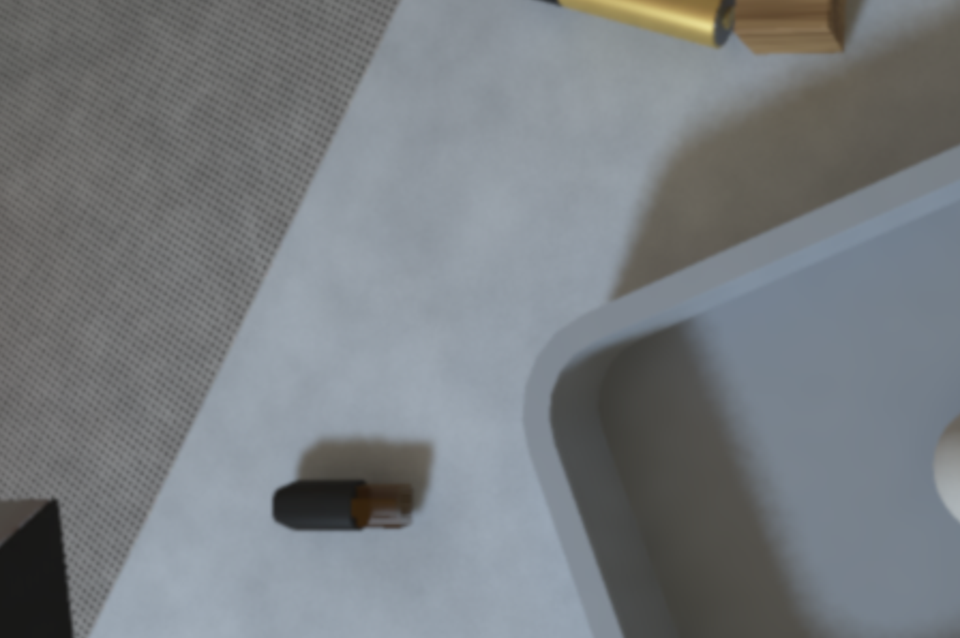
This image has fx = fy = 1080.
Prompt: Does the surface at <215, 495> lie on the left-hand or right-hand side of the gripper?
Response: left

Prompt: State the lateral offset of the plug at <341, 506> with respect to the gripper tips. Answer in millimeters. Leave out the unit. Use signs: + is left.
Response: +73

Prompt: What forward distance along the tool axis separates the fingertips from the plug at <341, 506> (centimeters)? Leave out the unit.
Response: 20.3

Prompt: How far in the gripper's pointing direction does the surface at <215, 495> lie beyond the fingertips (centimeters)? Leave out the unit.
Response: 23.2

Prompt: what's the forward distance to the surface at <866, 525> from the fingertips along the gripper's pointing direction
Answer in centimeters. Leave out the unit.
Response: 16.0

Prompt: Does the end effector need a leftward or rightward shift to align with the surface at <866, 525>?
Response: right

